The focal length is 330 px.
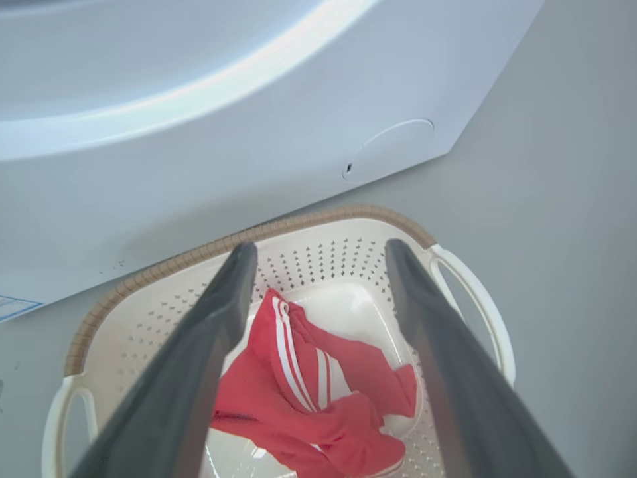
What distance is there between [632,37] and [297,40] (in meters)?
0.771

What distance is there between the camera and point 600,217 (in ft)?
1.445

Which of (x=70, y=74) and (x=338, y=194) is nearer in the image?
(x=70, y=74)

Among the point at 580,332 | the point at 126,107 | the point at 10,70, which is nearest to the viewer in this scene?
the point at 10,70

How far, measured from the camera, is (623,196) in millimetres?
451

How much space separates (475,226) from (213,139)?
0.354m

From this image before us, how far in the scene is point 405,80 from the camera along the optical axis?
260mm

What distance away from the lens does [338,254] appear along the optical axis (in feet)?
1.104

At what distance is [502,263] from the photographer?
16.54 inches

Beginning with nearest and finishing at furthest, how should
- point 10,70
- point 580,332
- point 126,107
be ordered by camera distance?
point 10,70, point 126,107, point 580,332

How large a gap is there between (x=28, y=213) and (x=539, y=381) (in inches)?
20.57

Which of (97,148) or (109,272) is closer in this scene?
(97,148)

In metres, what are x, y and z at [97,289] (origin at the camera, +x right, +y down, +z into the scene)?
(-0.274, 0.062, 0.413)

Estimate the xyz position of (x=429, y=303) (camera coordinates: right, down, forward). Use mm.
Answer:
(27, 16, 79)

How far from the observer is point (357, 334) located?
38.9 cm

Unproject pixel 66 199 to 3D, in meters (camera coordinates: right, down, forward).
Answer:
(-0.190, -0.030, 0.249)

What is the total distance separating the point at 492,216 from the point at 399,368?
0.803 feet

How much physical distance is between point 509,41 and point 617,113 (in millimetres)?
422

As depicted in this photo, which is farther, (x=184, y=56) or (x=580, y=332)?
(x=580, y=332)

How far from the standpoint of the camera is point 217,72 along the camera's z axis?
21.3 centimetres

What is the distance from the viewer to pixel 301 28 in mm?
203

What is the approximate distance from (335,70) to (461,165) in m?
0.318

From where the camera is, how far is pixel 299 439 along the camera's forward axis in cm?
27.0
